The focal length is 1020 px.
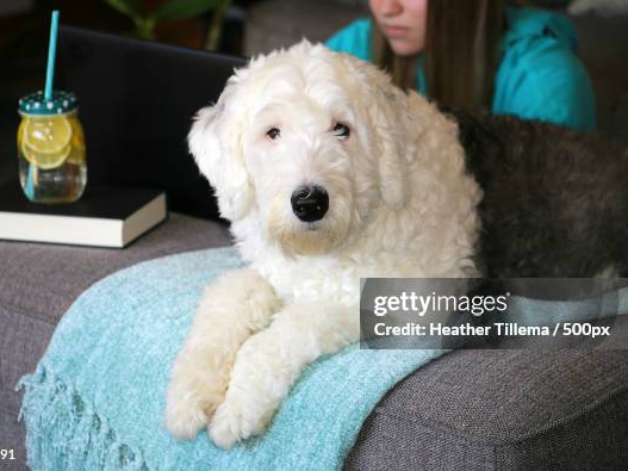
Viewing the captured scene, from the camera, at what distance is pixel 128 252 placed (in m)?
2.35

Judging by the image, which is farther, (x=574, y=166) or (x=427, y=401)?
(x=574, y=166)

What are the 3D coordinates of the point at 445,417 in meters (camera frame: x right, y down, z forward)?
(0.21, 0.30, 1.67)

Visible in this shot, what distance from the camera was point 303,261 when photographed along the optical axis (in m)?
1.96

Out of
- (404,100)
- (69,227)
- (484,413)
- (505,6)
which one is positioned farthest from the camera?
(505,6)

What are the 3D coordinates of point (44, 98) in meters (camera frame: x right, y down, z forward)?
(-0.63, -0.32, 2.37)

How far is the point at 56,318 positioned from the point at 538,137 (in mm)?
1098

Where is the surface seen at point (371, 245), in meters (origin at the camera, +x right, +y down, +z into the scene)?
(0.11, 0.02, 1.97)

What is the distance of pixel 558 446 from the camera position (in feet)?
5.51

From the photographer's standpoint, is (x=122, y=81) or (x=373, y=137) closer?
(x=373, y=137)

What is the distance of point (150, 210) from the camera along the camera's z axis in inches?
97.1

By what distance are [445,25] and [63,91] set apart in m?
1.02

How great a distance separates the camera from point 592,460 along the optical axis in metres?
1.75

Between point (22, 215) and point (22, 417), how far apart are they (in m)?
0.48

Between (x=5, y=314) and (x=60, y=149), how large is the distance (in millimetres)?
420

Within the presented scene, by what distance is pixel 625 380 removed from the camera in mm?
1810

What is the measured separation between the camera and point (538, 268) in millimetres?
2191

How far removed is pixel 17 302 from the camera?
7.20 ft

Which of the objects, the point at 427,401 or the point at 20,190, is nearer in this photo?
the point at 427,401

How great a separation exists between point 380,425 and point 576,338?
1.46 ft

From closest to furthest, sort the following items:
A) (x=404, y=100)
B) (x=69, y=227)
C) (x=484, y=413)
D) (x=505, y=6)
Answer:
(x=484, y=413), (x=404, y=100), (x=69, y=227), (x=505, y=6)

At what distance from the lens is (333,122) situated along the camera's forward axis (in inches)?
72.9

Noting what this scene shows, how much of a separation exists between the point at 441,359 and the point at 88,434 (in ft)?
2.36
